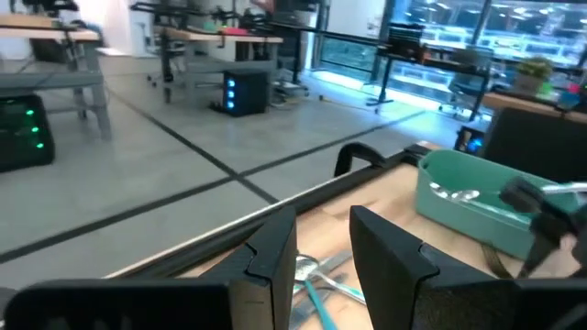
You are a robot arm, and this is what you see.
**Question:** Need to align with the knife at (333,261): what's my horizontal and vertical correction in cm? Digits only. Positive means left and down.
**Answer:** [-3.4, 17.5]

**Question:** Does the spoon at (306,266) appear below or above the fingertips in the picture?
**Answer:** Below.

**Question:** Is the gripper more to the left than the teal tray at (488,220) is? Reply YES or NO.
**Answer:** YES.

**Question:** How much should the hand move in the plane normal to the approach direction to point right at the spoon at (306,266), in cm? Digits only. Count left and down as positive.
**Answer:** [-0.1, 16.8]

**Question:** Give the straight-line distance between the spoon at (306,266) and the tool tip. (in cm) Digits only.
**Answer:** 25.1

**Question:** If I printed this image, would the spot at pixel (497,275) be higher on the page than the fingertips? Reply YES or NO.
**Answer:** NO.

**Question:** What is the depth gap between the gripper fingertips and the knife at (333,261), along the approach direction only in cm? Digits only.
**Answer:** 20.4

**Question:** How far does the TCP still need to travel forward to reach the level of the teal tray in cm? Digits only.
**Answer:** 26.5

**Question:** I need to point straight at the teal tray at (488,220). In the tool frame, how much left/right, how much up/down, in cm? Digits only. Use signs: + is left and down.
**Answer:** [-25.6, 15.4]

